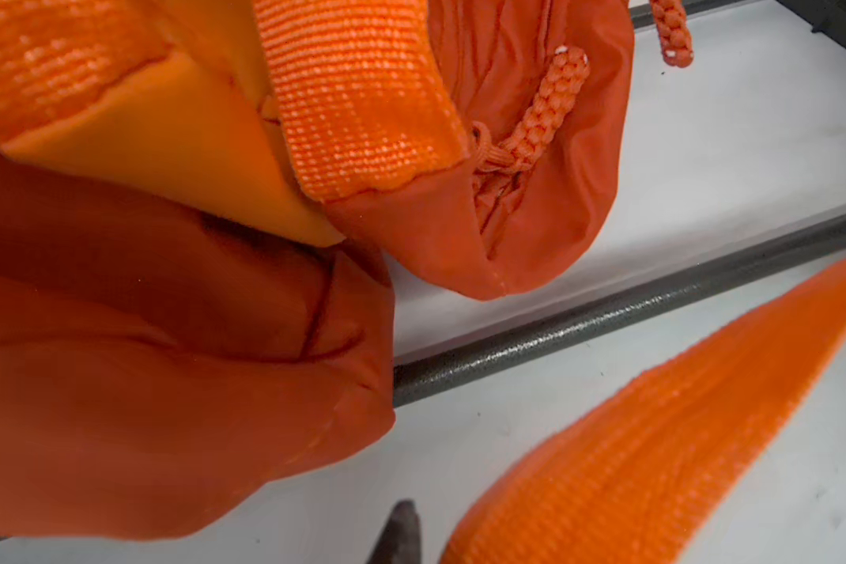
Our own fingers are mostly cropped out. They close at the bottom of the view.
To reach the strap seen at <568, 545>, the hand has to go right.
